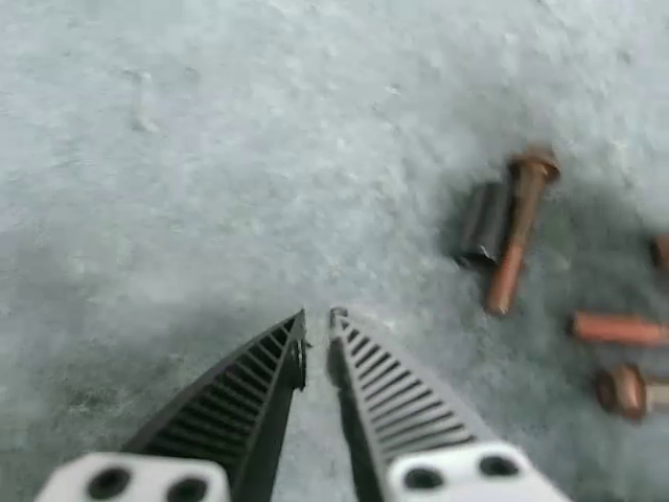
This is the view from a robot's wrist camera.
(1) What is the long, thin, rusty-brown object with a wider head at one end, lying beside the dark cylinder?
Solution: It is a bolt with a flanged head.
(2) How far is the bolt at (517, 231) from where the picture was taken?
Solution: ~18.4 cm
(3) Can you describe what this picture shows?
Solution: A gripper with two dark, ridged fingers is held over a mottled grey surface, with a few coppery bolts and a short dark cylinder lying off to the right.
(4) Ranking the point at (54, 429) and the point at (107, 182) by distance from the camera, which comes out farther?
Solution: The point at (107, 182)
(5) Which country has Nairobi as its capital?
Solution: Nairobi is the capital of Kenya.
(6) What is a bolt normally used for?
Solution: A bolt is normally used to fasten parts together, often with a nut or a threaded hole.
